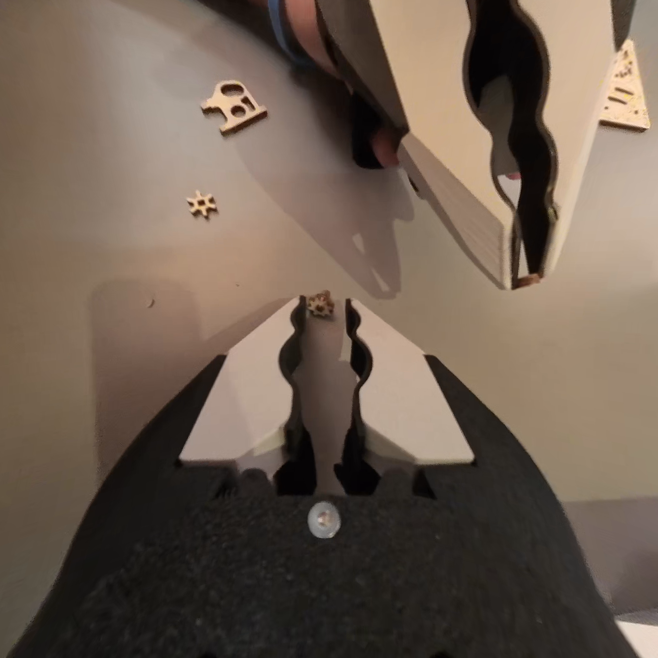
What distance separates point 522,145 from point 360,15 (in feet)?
0.214

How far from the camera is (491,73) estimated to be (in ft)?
0.333

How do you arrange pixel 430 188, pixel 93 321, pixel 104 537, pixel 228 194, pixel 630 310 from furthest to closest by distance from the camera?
pixel 630 310
pixel 228 194
pixel 93 321
pixel 430 188
pixel 104 537

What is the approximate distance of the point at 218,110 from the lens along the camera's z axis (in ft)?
0.564

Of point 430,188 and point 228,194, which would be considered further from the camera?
point 228,194

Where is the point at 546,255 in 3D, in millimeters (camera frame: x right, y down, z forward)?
(76, -26, 96)

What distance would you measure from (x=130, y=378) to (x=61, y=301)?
53mm

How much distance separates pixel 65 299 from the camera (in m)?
0.141

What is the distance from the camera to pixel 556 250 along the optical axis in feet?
0.314

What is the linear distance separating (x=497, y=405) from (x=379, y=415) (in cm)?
13.4

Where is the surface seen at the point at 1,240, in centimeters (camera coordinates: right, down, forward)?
(-16.6, -4.5, 14.0)

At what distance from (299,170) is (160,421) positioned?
164mm

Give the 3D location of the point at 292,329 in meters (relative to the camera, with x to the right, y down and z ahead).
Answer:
(-0.014, 0.000, 0.107)

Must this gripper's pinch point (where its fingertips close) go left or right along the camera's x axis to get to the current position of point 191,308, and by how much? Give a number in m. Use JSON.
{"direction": "left", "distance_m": 0.074}

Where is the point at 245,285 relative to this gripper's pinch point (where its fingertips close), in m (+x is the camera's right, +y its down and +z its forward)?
(-0.047, -0.010, 0.005)

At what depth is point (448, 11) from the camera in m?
0.080

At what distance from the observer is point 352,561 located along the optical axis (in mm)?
44

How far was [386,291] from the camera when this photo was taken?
6.72 inches

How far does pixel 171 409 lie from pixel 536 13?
0.152 meters

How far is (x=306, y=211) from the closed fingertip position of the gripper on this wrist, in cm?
6.2

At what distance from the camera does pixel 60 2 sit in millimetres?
168

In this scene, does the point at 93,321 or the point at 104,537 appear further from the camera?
the point at 93,321

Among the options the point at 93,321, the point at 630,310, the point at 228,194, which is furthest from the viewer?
the point at 630,310

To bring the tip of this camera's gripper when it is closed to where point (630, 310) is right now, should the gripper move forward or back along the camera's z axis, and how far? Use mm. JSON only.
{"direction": "forward", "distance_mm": 46}

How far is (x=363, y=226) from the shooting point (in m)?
0.176

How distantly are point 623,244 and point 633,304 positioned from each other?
0.151 ft

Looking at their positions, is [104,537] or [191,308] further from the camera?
[191,308]
